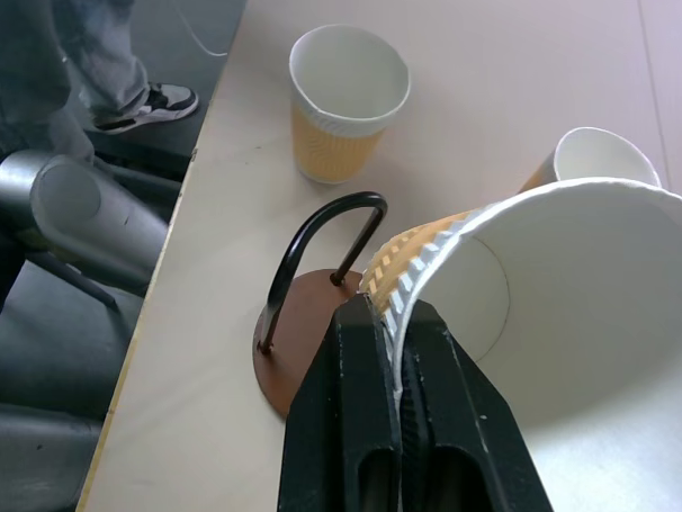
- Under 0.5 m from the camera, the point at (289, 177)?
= yes
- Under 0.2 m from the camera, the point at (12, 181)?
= no
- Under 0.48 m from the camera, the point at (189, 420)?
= yes
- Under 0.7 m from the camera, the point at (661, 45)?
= yes
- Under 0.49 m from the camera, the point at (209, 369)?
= yes
